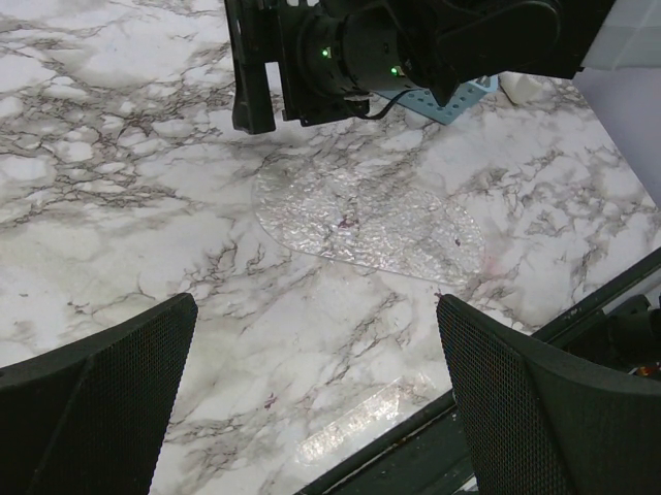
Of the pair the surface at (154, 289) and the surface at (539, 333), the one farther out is the surface at (539, 333).
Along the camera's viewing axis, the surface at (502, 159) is fifty-nine centimetres out.
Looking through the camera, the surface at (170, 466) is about thirty-one centimetres away.
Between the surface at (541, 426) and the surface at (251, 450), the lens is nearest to the surface at (541, 426).
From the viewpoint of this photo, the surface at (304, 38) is twenty-nine centimetres away.
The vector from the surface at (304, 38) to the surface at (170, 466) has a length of thirty-four centimetres.
